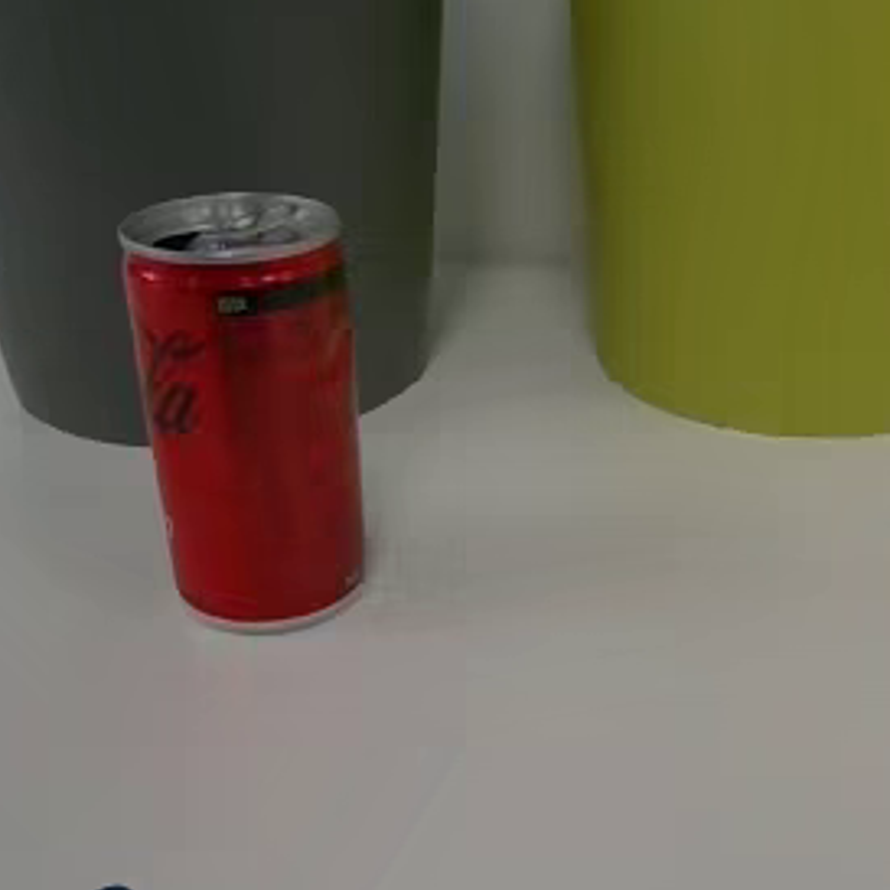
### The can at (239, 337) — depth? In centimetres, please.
roughly 29.8 cm

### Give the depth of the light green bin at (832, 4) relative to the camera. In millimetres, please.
roughly 371 mm

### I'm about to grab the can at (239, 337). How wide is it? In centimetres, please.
roughly 5.0 cm

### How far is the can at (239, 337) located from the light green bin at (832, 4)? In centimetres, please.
roughly 20.0 cm

